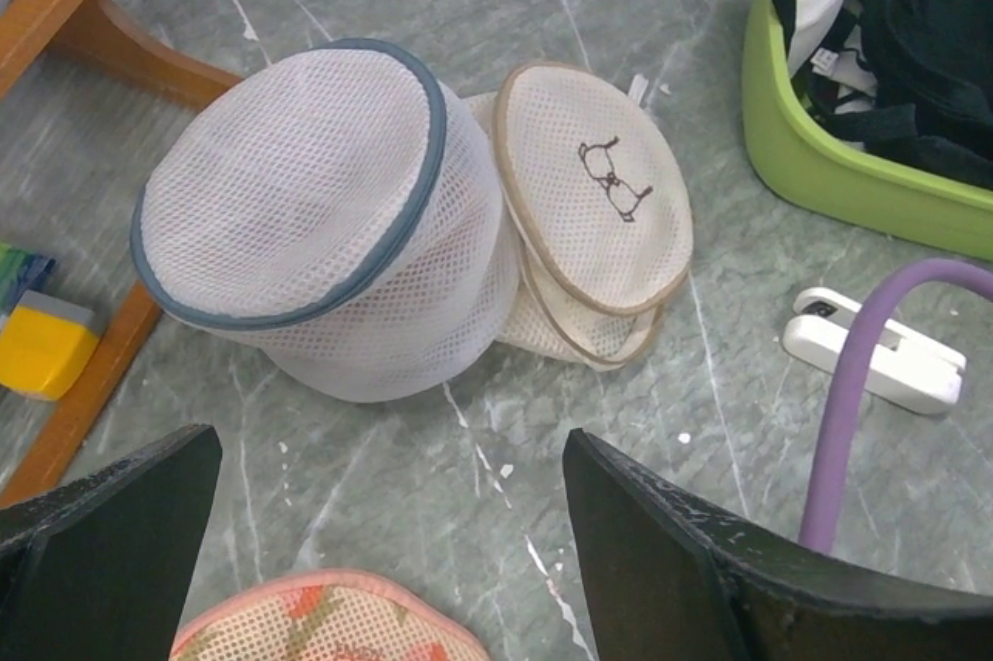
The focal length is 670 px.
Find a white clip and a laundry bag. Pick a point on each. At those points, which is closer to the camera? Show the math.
White clip: pixel (916, 368), depth ≈ 39.9 cm
Laundry bag: pixel (320, 247), depth ≈ 28.9 cm
Comparison: 28.9 < 39.9
Closer to the camera: laundry bag
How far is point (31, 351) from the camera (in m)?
0.348
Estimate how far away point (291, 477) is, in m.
0.376
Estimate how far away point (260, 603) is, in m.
0.307
